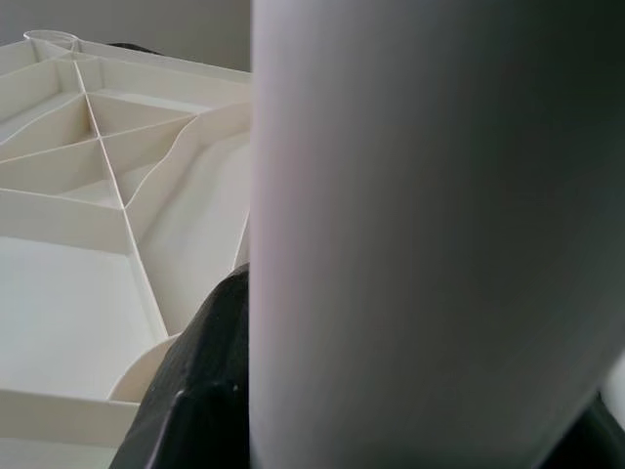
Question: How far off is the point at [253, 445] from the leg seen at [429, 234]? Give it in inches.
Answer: 1.7

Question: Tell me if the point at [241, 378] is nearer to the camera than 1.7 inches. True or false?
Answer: False.

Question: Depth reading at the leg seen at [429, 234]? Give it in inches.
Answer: 2.0

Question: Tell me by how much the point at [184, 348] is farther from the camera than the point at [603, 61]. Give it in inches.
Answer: 0.9

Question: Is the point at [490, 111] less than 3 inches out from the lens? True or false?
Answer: True.

